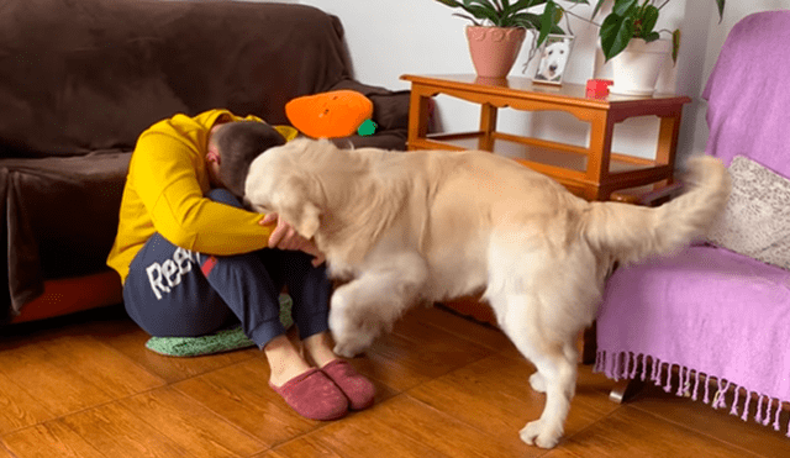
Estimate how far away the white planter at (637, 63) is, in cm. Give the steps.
Opposite edges: (610, 61), (665, 61)
Physical size: about 16.7 cm
Size in the image = 665 - 610 = 55 px
Focal length: about 740 px
Distance = focal length * physical size / size in the image = 740 * 16.7 / 55 = 224.7 cm
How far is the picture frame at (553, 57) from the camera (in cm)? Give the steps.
Opposite edges: (559, 35), (546, 84)
Physical size: about 17.3 cm
Size in the image = sqrt((559 - 546)^2 + (84 - 35)^2) = 51 px
Distance = focal length * physical size / size in the image = 740 * 17.3 / 51 = 251.0 cm
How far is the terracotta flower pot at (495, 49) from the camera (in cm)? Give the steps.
Opposite edges: (465, 33), (526, 33)
Physical size: about 21.1 cm
Size in the image = 526 - 465 = 61 px
Distance = focal length * physical size / size in the image = 740 * 21.1 / 61 = 256.0 cm
